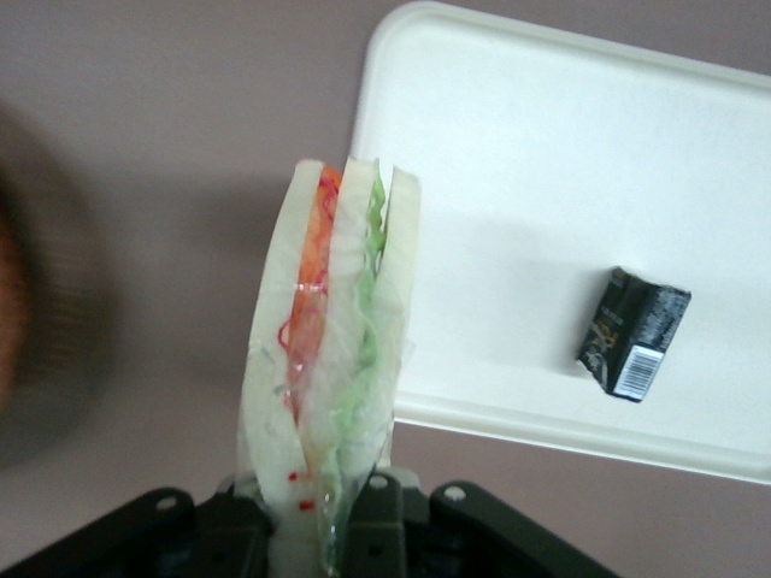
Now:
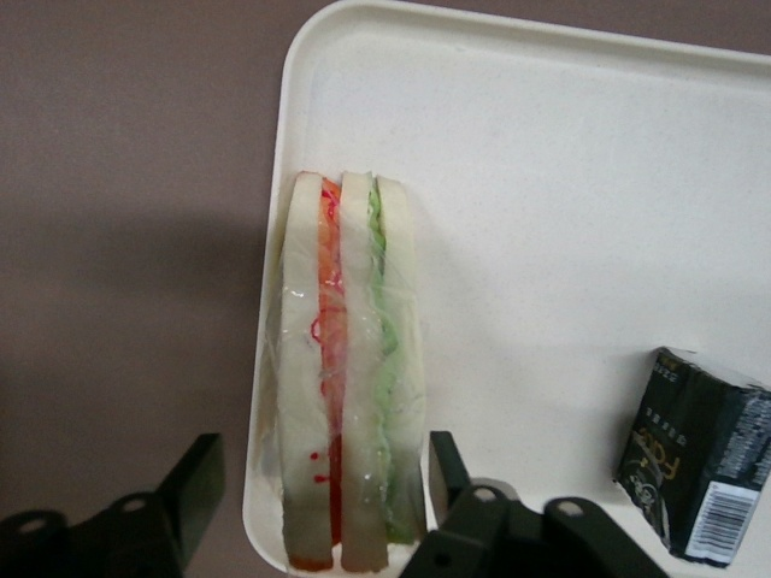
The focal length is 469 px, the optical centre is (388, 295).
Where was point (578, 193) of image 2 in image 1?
[567, 152]
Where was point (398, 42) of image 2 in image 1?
[449, 35]
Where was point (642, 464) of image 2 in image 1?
[594, 342]
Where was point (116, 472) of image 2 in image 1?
[224, 337]
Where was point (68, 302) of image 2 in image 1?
[197, 211]
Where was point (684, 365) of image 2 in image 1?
[627, 275]
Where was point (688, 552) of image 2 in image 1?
[616, 390]
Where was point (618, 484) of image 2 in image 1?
[578, 361]
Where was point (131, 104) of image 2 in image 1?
[254, 67]
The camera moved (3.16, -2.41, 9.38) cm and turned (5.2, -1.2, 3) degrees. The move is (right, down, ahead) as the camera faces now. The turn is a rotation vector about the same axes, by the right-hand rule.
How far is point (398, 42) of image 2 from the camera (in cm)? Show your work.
In image 1: (449, 35)
Lens distortion: small
Corrected for the turn = (449, 35) rotated by (-5.2, 1.2, -3) degrees = (444, 85)
Disparity in x = 444 - 398 = 46 px
Pixels from centre = 444 - 388 = 56 px
Depth = (focal length * move right - pixels from centre * move ahead) / disparity = (469 * 3.16 - 56 * 9.38) / 46 = (1482.04 - 525.28) / 46 = 956.76 / 46 = 20.8 cm
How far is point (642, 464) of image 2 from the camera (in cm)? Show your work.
In image 1: (594, 342)
Lens distortion: small
Corrected for the turn = (594, 342) rotated by (-5.2, 1.2, -3) degrees = (612, 375)
Disparity in y = 375 - 464 = -89 px
Pixels from centre = 375 - 295 = 80 px
Depth = (focal length * move down - pixels from centre * move ahead) / disparity = (469 * (-2.41) - 80 * 9.38) / (-89) = (-1130.29 - 750.4) / (-89) = -1880.69 / (-89) = 21.1 cm
